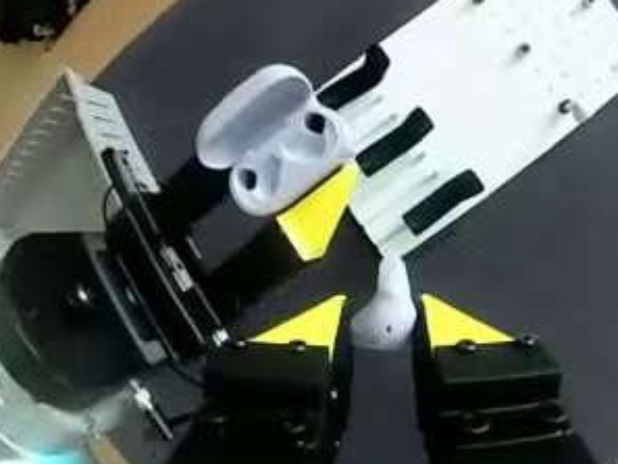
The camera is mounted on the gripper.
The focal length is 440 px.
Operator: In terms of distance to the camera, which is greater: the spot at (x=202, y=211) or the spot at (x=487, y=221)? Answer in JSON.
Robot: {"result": "spot at (x=487, y=221)"}
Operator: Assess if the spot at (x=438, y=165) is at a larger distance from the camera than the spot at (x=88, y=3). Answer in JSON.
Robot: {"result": false}
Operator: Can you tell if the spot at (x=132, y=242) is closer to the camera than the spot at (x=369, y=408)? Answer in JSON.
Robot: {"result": true}
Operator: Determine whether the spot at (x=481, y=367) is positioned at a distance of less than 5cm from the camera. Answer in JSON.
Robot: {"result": false}
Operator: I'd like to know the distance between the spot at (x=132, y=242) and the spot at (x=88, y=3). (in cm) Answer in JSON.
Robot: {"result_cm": 162.1}
